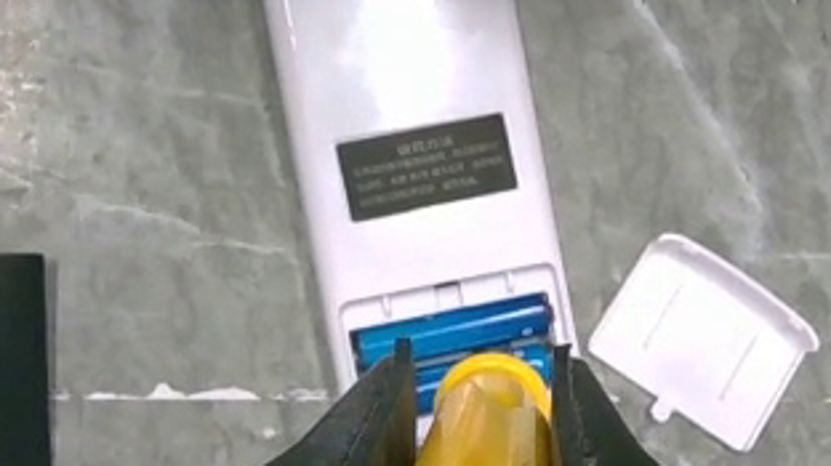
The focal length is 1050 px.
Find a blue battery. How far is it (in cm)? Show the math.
Location: (488, 328)
Opposite edges: (354, 353), (553, 316)
Span in pixels = √((553 - 354)² + (353 - 316)²) = 202 px
Actual span ≈ 4.4 cm
Distance from the camera = focal length · actual span / span in pixels = 1050 · 4.4 / 202 = 22.9 cm
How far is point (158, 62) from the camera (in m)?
0.23
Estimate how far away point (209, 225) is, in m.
0.23
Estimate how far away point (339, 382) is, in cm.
22.9
